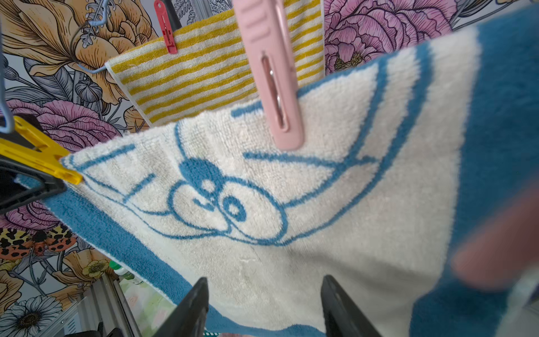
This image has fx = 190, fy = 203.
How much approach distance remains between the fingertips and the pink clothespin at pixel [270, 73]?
about 1.6 centimetres
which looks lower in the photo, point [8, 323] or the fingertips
point [8, 323]
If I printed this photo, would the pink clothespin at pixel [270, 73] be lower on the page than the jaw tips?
no
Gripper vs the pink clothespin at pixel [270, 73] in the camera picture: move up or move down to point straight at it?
up
